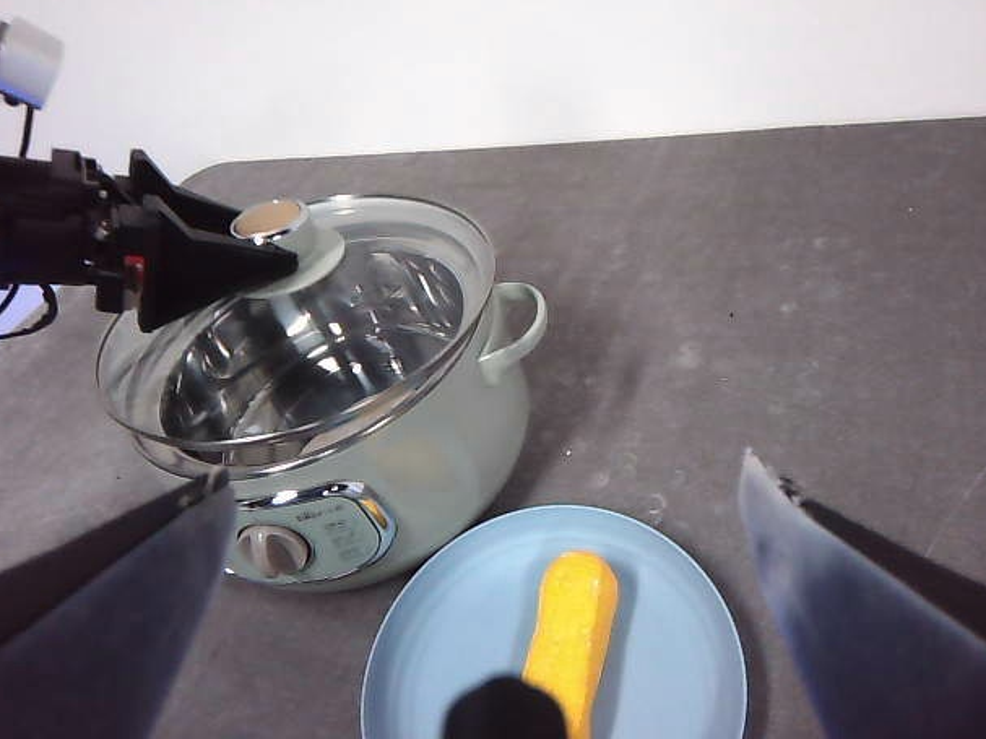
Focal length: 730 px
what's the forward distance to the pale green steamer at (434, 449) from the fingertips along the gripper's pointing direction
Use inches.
about 9.7 inches
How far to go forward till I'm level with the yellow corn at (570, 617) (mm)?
about 189 millimetres
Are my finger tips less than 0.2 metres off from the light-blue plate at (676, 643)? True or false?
false
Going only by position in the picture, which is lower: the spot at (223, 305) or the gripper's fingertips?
the gripper's fingertips
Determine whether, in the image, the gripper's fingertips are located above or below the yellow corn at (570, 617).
above
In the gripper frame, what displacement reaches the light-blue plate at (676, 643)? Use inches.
right by 3.9 inches, down by 8.6 inches, forward by 7.6 inches
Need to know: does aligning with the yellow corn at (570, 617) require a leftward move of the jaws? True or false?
false
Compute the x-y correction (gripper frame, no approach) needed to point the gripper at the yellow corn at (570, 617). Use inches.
right by 1.6 inches, down by 7.8 inches
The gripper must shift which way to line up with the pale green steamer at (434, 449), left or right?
left
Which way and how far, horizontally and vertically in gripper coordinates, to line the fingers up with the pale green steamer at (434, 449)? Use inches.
left by 1.3 inches, down by 5.1 inches
